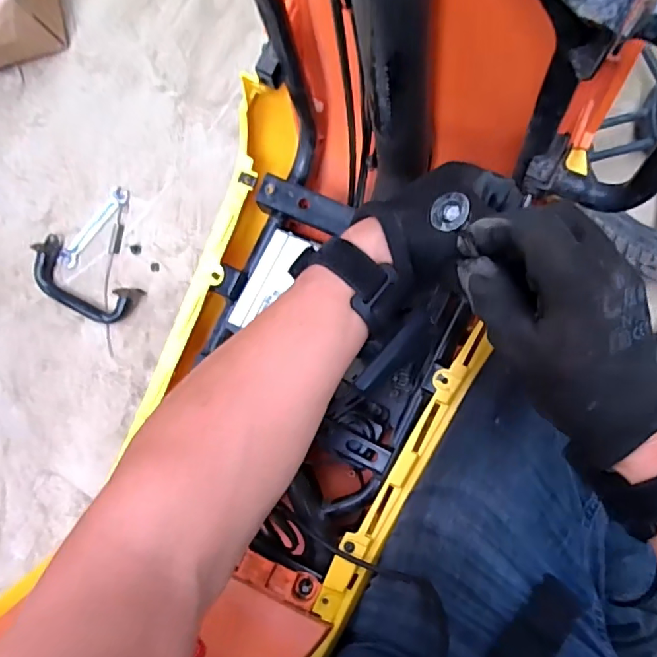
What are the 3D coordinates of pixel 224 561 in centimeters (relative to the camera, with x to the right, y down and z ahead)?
(-5.1, 11.5, 24.8)

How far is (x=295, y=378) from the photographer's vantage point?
269mm

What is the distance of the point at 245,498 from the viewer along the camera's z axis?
24.9 cm

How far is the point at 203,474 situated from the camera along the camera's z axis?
23.7 cm

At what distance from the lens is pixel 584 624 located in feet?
1.13

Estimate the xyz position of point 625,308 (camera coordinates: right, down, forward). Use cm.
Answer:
(14.4, -0.9, 24.7)

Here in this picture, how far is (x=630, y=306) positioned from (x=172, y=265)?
1.993 feet

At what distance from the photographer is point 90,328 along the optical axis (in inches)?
28.58

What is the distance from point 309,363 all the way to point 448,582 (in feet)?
0.70

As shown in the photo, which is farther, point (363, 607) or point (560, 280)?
point (363, 607)

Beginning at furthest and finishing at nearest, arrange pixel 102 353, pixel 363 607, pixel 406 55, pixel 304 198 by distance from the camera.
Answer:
pixel 102 353 > pixel 304 198 > pixel 363 607 > pixel 406 55

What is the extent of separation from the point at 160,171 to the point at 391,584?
60.3 centimetres

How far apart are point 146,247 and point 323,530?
468mm

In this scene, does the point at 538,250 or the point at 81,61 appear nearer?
the point at 538,250

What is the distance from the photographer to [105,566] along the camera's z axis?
0.21 m

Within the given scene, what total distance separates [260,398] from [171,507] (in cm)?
6.5

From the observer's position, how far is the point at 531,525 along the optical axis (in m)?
0.37

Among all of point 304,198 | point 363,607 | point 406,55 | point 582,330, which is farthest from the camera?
point 304,198

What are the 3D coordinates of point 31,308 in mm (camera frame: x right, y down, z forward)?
(-405, -23, 741)

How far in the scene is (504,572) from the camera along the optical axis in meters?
0.35

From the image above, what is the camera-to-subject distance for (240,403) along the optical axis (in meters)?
0.26

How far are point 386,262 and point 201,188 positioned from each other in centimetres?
50.1

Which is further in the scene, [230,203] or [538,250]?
[230,203]
